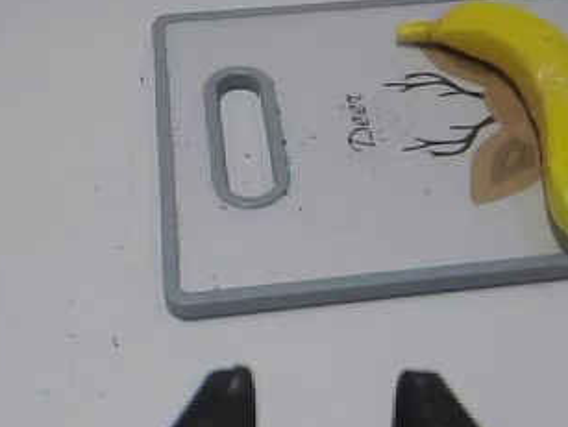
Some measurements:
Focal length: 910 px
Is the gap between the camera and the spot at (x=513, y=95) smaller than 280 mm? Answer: no
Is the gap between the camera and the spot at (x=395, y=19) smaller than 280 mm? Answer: no
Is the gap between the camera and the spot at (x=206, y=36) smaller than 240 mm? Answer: no
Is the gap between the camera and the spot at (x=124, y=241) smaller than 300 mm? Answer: no
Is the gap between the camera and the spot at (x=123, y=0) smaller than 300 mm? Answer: no
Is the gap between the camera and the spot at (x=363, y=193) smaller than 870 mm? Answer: yes
